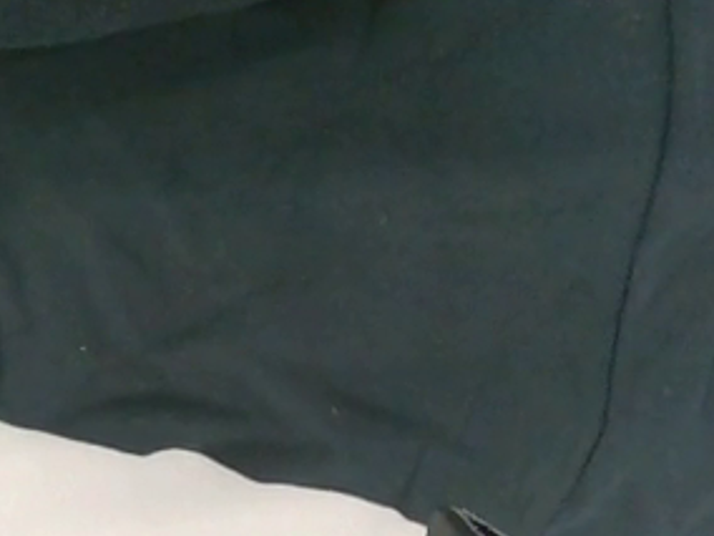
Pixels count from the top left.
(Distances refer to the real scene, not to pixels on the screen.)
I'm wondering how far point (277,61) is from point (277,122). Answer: about 0.012 metres
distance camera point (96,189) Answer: about 0.193 metres
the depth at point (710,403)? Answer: about 0.268 metres
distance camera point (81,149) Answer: about 0.188 metres
